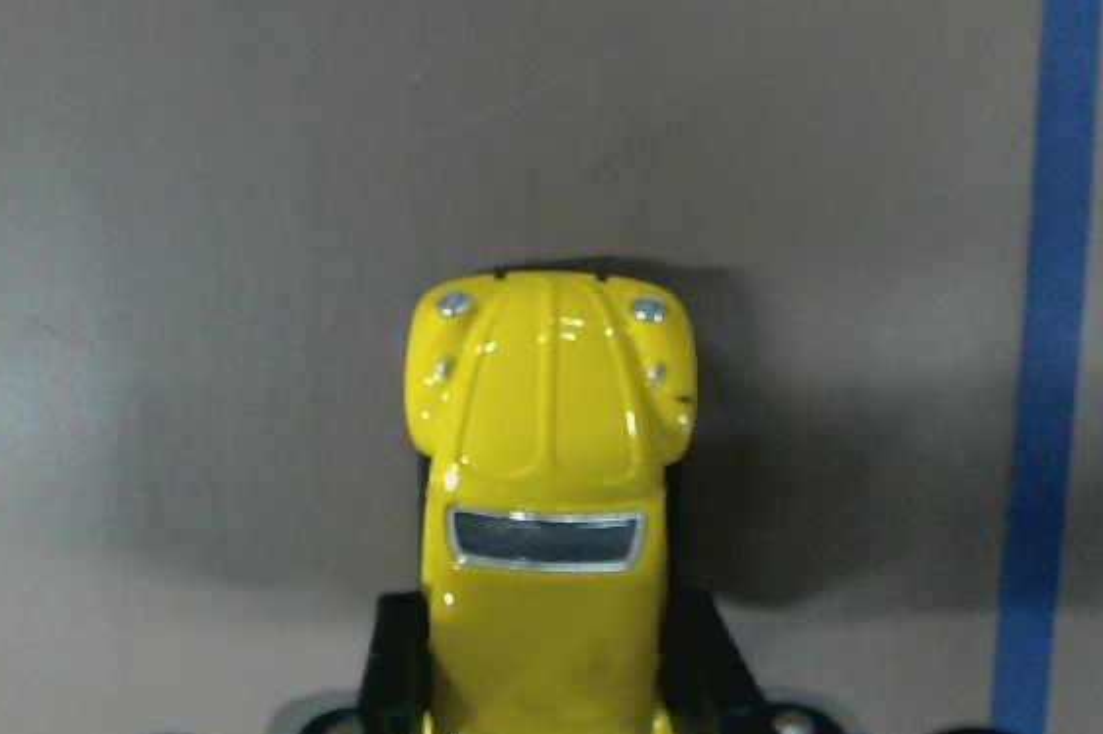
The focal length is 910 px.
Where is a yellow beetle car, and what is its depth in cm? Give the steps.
Pixel: (549, 378)
Edge pixels: (424, 524), (665, 524)
Apparent size = 665 - 424 = 241 px
True size ≈ 3.7 cm
Depth = focal length * true size / apparent size = 910 * 3.7 / 241 = 14.0 cm
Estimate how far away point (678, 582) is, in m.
0.17
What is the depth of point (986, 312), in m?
0.16
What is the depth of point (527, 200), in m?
0.17
